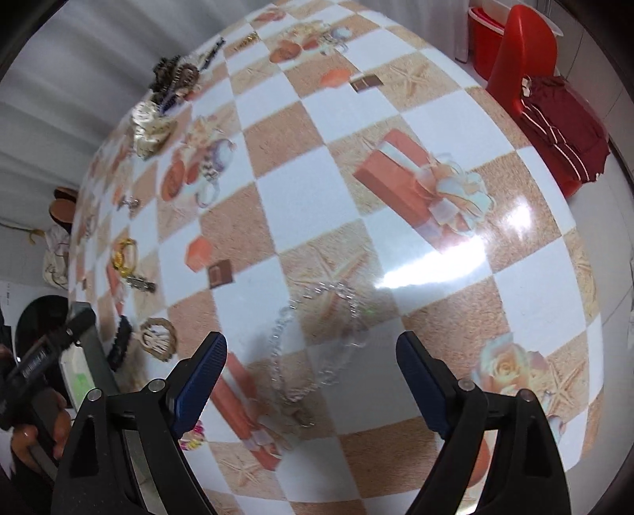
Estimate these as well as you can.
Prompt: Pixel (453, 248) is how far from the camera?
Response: About 129mm.

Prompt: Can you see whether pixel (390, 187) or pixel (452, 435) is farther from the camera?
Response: Pixel (390, 187).

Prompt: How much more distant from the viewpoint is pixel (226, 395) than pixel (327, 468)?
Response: About 34mm.

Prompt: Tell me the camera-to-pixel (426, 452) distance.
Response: About 114mm.

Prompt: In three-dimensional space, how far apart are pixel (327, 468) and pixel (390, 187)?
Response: About 201mm.

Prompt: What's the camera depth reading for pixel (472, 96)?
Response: About 124mm.

